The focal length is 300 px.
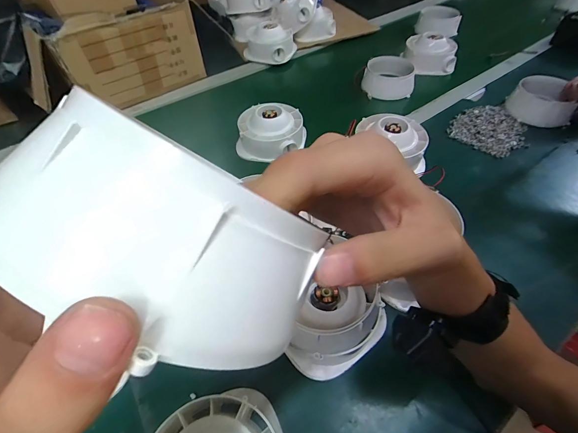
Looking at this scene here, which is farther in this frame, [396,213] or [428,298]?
[428,298]

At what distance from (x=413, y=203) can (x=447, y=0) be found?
1.229 metres

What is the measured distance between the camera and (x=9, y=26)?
584mm

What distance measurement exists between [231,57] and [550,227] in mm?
823

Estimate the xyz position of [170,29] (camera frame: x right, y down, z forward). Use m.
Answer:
(-0.261, -0.413, 0.684)

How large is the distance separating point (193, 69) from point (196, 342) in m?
0.824

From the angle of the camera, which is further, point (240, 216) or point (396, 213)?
point (396, 213)

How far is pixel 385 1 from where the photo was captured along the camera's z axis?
55.06 inches

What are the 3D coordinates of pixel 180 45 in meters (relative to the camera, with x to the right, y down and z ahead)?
(-0.252, -0.396, 0.717)

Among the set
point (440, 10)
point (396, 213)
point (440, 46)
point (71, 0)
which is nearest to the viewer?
point (396, 213)

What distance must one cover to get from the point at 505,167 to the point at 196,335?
0.635 m

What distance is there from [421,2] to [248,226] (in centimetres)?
135.6

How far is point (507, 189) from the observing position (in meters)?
0.532

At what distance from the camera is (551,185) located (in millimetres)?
513

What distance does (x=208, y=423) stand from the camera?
28.0 cm

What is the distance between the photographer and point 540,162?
541 mm

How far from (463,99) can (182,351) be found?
0.814 metres

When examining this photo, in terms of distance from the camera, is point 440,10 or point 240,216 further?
point 440,10

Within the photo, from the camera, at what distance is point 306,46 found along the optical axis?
91.6 cm

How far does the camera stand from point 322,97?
0.983 meters

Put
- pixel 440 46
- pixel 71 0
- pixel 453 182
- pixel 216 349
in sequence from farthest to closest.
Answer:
1. pixel 440 46
2. pixel 71 0
3. pixel 453 182
4. pixel 216 349

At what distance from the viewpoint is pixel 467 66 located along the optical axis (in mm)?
784

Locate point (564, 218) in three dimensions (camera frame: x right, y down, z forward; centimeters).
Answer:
(45.5, 0.3, 49.0)
